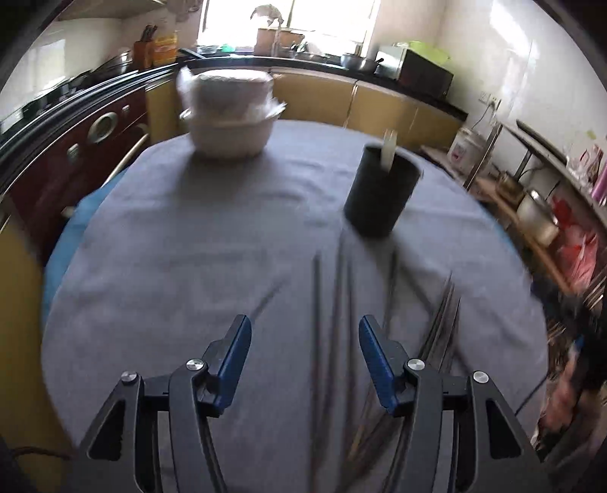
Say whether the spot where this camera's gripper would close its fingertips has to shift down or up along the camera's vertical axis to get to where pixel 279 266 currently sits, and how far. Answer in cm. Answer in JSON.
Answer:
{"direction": "up", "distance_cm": 2.9}

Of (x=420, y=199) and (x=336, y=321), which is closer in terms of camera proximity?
(x=336, y=321)

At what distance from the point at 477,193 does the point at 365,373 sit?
3.863 ft

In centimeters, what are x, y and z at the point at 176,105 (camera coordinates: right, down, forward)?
(-57.4, -70.3, 76.7)

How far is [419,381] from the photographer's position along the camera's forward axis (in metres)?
0.064

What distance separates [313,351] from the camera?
0.191m

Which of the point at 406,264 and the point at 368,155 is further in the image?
the point at 406,264

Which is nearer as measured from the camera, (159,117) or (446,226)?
(446,226)

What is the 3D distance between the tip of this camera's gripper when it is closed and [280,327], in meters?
0.077

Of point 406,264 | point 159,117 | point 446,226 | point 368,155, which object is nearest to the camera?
point 368,155

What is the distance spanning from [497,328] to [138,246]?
0.484 m

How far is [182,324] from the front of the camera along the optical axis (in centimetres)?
18.3

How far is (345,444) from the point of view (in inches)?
5.53

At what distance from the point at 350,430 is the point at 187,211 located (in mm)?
305

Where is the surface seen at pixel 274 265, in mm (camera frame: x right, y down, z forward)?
(-30, 5, 243)

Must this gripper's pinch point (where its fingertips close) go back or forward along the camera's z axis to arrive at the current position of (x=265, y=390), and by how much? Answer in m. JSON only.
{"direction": "forward", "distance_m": 0.033}

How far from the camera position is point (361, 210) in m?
0.280

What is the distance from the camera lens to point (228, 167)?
35.5 cm

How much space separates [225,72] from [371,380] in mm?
472

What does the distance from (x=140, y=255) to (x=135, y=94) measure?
54.6 centimetres

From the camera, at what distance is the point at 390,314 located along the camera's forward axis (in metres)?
0.228

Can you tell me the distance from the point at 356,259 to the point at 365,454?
0.680 ft

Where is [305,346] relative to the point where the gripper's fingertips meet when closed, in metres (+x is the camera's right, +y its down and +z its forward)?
(0.002, 0.040, 0.063)

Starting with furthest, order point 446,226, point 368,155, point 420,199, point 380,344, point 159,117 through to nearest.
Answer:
point 159,117, point 420,199, point 446,226, point 368,155, point 380,344

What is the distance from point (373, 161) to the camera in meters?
0.232

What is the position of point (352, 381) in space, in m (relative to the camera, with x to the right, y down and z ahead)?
(0.042, 0.104, 0.178)

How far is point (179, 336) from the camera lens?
176 mm
